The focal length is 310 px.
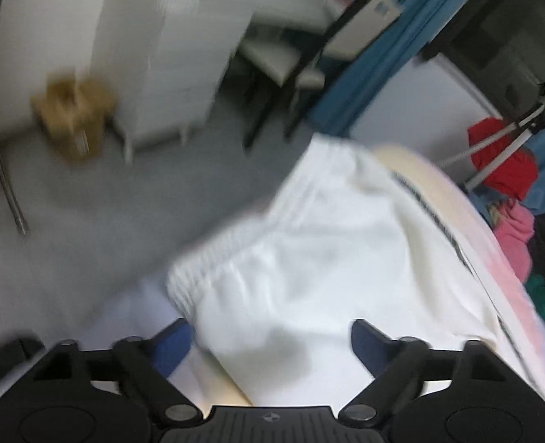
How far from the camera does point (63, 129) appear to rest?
2.650 feet

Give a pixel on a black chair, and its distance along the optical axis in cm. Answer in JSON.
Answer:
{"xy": [319, 49], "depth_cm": 107.1}

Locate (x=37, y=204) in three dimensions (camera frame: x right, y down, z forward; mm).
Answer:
(-823, -82, 842)

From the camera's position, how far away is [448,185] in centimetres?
64.9

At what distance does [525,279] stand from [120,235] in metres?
1.686

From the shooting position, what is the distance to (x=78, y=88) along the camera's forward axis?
0.926 metres

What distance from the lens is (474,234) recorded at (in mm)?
583

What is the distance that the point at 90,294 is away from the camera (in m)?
0.784

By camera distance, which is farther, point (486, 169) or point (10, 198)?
point (486, 169)

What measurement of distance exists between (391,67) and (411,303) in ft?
5.336

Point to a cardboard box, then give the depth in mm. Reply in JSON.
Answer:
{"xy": [73, 117], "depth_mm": 827}

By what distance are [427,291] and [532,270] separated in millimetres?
1265

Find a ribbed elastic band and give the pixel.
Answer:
[227,255]

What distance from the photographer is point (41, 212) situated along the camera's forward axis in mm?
837

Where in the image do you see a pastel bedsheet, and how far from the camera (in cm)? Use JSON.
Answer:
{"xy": [515, 292], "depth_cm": 57.2}

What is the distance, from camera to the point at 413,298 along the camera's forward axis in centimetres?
34.3

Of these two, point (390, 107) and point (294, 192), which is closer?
point (294, 192)

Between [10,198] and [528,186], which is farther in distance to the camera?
[528,186]

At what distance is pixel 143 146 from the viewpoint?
1.219 meters

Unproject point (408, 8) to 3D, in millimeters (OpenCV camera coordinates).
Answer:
(750, -1211, 1271)

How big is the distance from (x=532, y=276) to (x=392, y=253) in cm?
128.9
